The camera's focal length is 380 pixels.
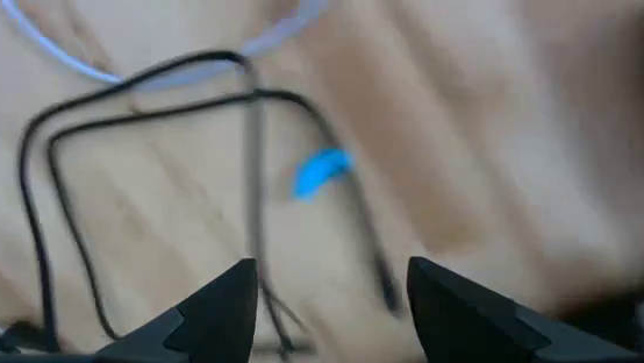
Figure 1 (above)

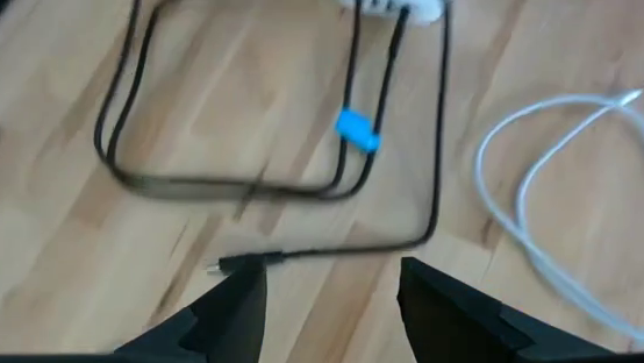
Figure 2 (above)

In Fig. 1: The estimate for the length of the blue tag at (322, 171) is 3.7 centimetres.
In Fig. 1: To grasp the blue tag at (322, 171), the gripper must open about 1.6 centimetres.
